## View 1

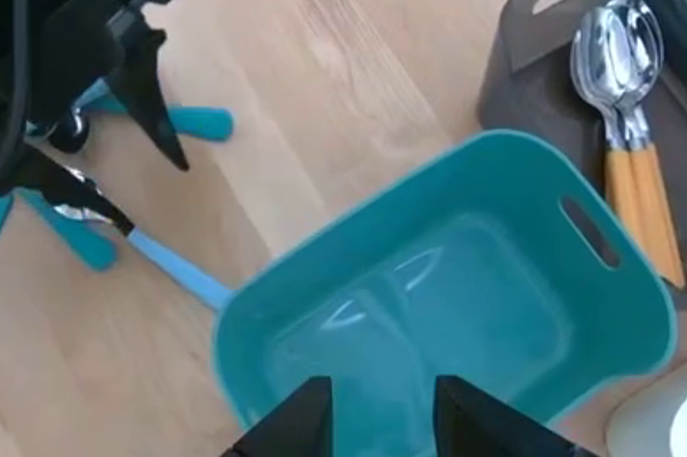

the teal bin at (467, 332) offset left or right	75 millimetres to the right
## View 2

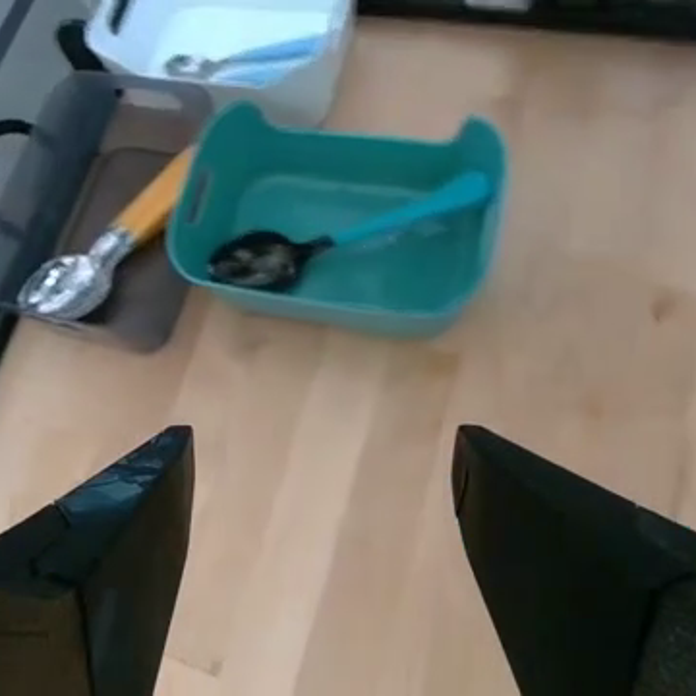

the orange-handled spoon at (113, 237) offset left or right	131 millimetres to the left
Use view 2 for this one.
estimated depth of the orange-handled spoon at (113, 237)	501 millimetres
